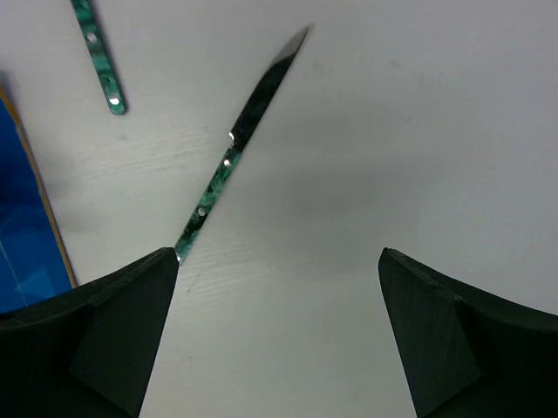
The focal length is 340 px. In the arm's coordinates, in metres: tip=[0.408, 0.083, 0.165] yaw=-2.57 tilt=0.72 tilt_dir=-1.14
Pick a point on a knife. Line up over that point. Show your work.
Knife: at (255, 109)
Going straight down, the gripper lands at: (256, 205)
Gap right in the image ≈ -0.001 m
Gap up in the image ≈ 0.082 m
Image right, in the arm's axes = (cos(yaw), sin(yaw)) = (cos(-2.57), sin(-2.57)) = (-0.841, -0.541)
Image up, in the arm's axes = (-sin(yaw), cos(yaw)) = (0.541, -0.841)
Move = gap right * image right + gap up * image up = -0.001 * (-0.841, -0.541) + 0.082 * (0.541, -0.841) = (0.045, -0.068) m
Goal = tip + move = (0.408, 0.083) + (0.045, -0.068) = (0.453, 0.015) m
Distance to move = sqrt(0.045^2 + (-0.068)^2) = 0.082 m
Lined up already (within 0.02 m)? 0.082 >= 0.02, so no
